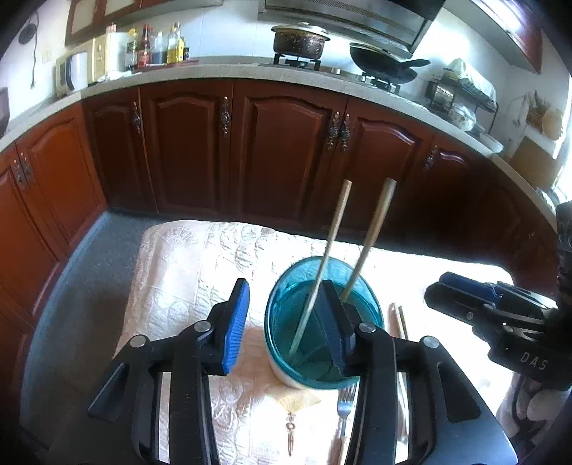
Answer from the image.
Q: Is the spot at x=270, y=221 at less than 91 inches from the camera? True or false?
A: true
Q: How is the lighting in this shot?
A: Bright overall, strongest at the right
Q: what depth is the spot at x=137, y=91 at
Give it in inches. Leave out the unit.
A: 23.0
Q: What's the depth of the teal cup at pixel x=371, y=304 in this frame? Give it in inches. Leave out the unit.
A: 8.1
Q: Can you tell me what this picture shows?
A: A robot gripper reaches over a table with a pale textured cloth, where a teal container holds two long sticks, in a kitchen with dark reddish-brown wooden cabinets.
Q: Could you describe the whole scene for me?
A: This is a kitchen with dark reddish-brown wooden cabinets under a curved countertop, where a pot and a pan sit on the stove and bottles stand off to the left. In front is a table covered with a pale patterned cloth, holding a teal container with two long sticks in it and some utensils lying beside it. Black gripper parts with blue pads reach in from the bottom, and another black mechanical device is visible at the right.
